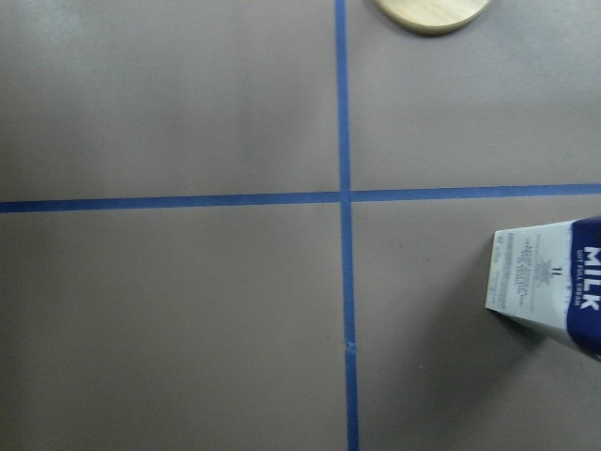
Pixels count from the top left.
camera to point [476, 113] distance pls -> 40 centimeters
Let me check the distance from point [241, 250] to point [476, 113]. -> 25 centimeters
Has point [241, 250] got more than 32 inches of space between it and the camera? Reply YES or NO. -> NO
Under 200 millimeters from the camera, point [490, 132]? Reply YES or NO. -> NO
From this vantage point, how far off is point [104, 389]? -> 39 centimeters
